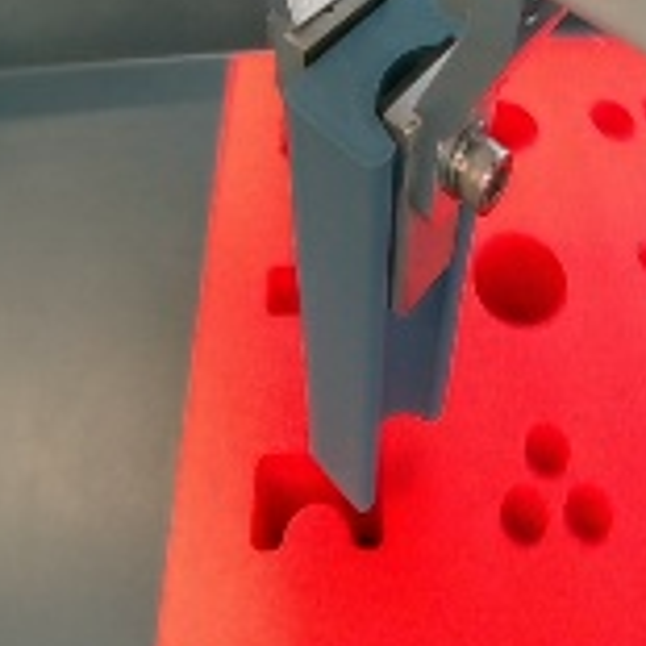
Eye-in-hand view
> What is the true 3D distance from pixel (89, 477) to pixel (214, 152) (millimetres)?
156 millimetres
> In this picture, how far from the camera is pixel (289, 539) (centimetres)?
20.1 centimetres
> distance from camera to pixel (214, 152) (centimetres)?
36.6 centimetres
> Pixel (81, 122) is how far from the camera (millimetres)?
385 millimetres
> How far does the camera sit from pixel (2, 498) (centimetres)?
26.9 centimetres
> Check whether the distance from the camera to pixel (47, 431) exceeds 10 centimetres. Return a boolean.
True
